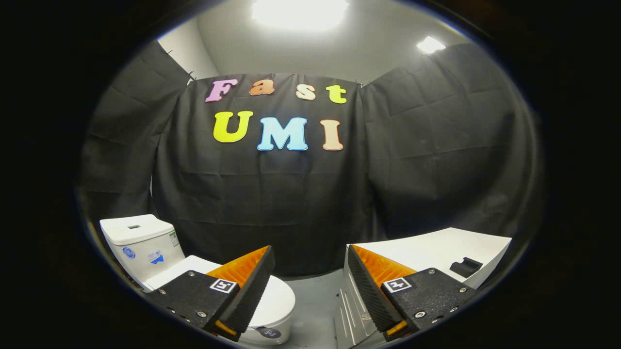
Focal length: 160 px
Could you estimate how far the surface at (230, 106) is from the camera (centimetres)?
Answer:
approximately 101.2cm
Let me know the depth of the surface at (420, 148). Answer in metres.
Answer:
approximately 0.844m
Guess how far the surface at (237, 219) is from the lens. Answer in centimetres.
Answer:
approximately 95.2cm
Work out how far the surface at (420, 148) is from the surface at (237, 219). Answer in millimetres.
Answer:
approximately 1321mm
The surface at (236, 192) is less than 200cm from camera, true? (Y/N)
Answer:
Y
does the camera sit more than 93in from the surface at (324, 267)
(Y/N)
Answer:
N
